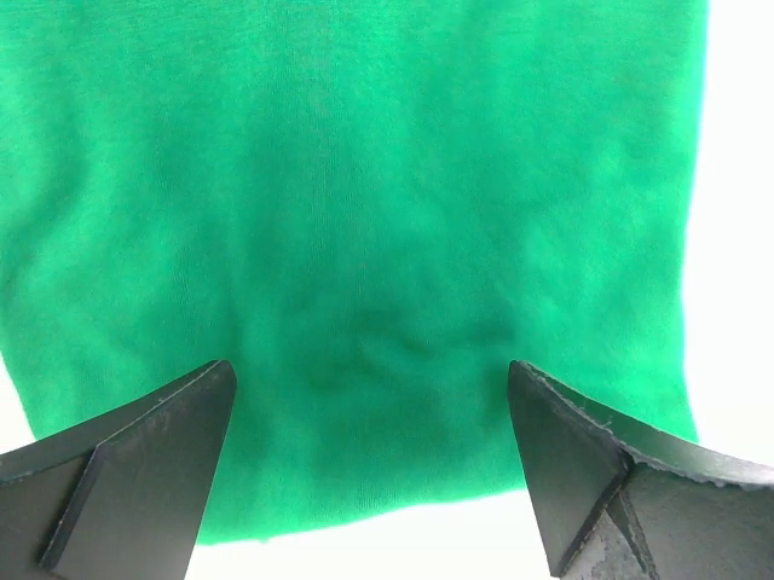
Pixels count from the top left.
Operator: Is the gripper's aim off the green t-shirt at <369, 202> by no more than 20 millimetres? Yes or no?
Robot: no
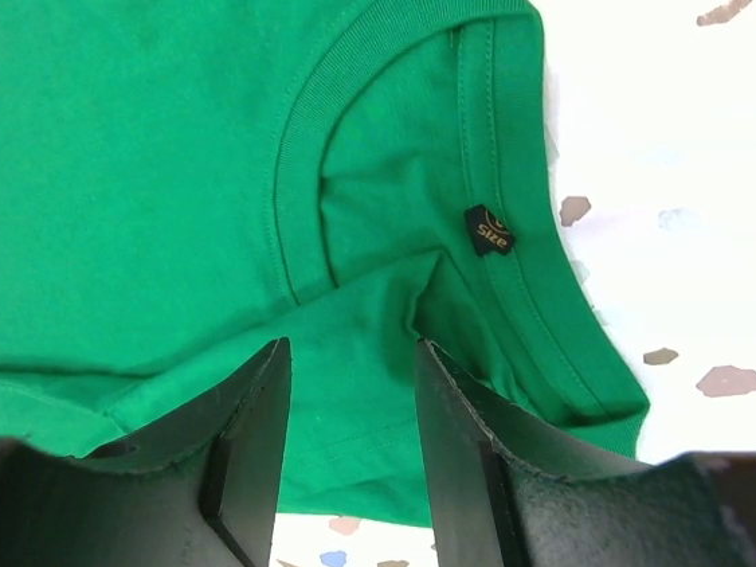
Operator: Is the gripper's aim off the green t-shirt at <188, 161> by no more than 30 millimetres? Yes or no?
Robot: no
